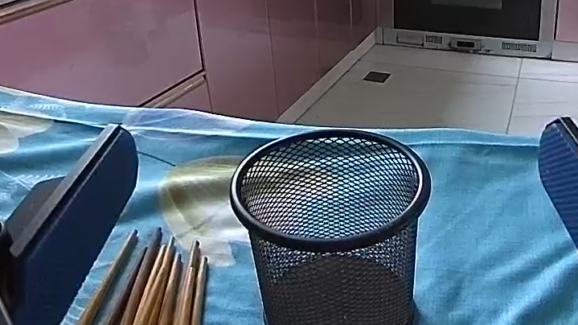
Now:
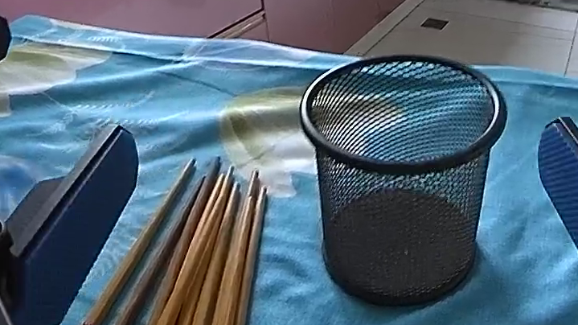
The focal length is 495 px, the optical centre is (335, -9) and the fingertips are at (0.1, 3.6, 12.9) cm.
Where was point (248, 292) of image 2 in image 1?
out of view
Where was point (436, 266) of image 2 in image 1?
out of view
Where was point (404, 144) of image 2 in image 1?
[333, 219]
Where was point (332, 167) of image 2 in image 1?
[265, 246]
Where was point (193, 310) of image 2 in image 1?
out of view
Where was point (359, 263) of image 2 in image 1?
out of view
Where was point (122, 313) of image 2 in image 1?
out of view
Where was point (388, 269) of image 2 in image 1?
out of view
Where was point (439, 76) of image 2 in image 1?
[365, 149]
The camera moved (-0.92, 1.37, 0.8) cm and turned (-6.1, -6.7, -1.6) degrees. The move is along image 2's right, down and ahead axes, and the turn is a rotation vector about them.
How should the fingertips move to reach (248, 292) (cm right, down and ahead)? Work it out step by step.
Match in image 1: out of view, so can't triangulate
Depth ≈ 21.3 cm
Right of the camera ≈ -4.4 cm
Down from the camera ≈ 15.2 cm
Offset = (right, down, depth) - fingertips = (-4.4, 15.2, 21.3) - (0.1, 3.6, 12.9) = (-4.5, 11.6, 8.4) cm
Between the fingers? no
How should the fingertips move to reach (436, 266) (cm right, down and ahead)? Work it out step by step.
Match in image 1: out of view, so can't triangulate
Depth ≈ 20.1 cm
Right of the camera ≈ 4.7 cm
Down from the camera ≈ 12.8 cm
Offset = (right, down, depth) - fingertips = (4.7, 12.8, 20.1) - (0.1, 3.6, 12.9) = (4.6, 9.2, 7.2) cm
Between the fingers? no
